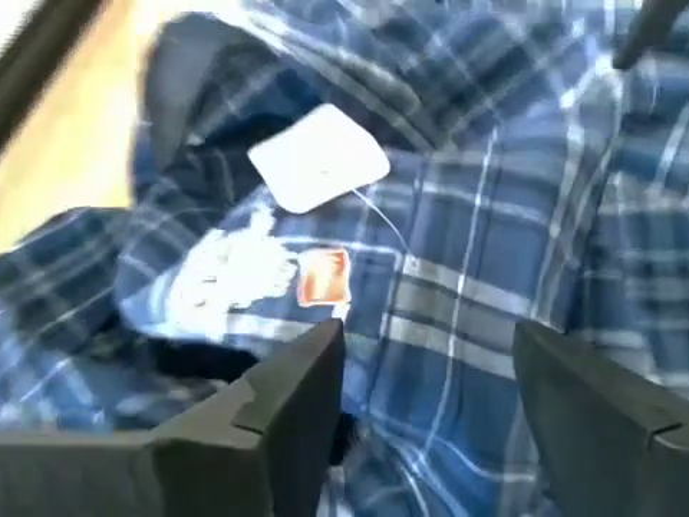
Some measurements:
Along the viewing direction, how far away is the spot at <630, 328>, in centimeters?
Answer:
20.2cm
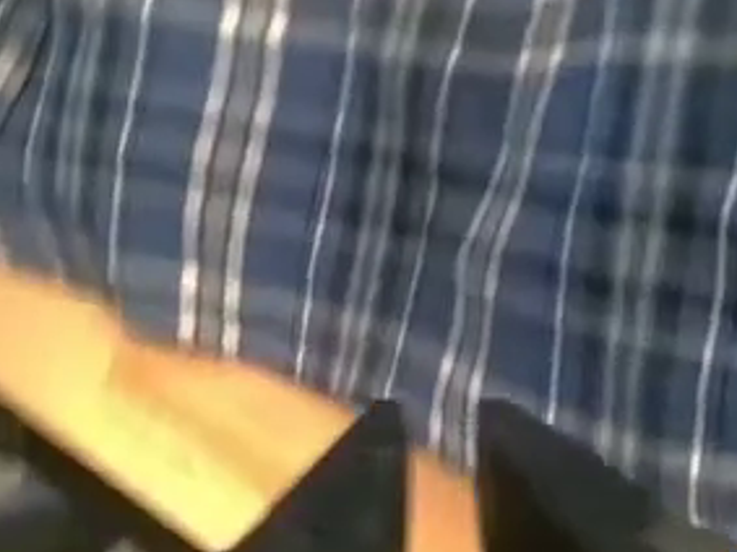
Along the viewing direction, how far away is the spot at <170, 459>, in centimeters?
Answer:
32.5cm
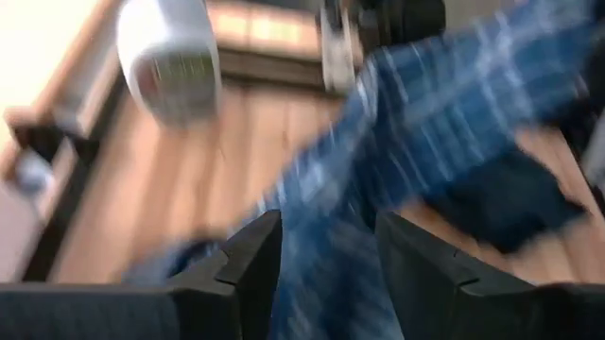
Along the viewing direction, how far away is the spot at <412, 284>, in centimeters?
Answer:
7.8cm
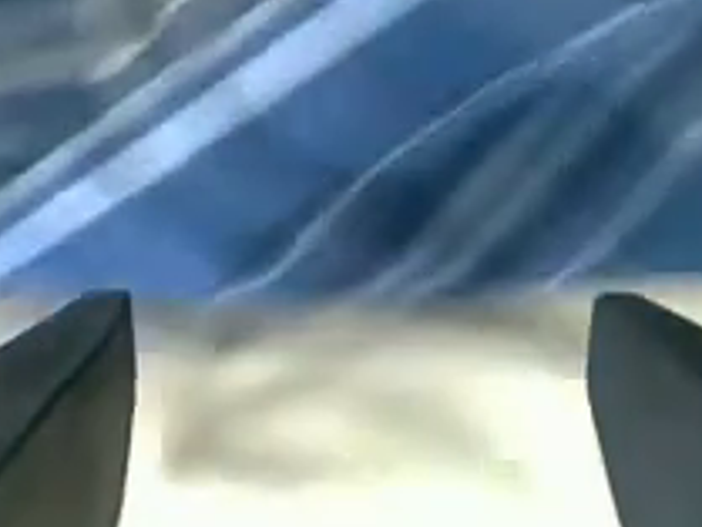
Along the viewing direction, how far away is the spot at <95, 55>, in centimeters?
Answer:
23.4cm
